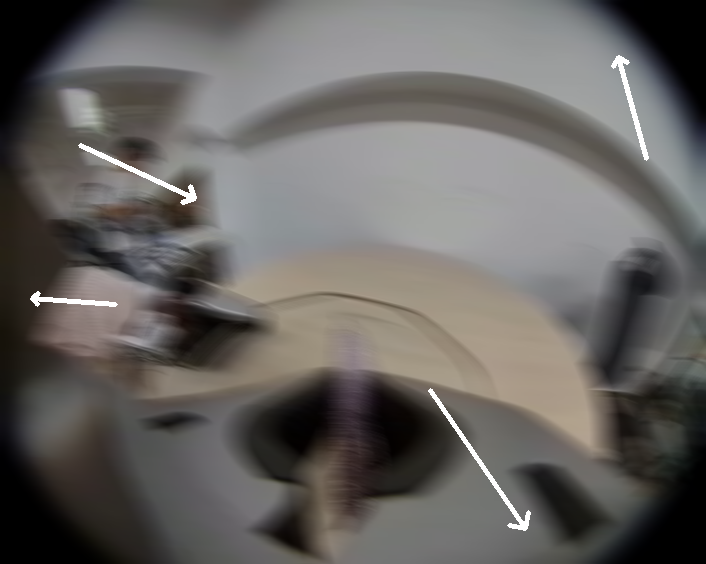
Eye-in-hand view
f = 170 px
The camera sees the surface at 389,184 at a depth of 721 mm.
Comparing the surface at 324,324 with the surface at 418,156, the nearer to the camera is the surface at 324,324.
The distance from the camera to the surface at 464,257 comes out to 707 mm.
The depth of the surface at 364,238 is 892 mm.
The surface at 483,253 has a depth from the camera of 663 mm.
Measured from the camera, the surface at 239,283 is 438 mm away.
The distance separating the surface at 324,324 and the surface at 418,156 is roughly 791 mm.
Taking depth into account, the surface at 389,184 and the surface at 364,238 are 308 mm apart.
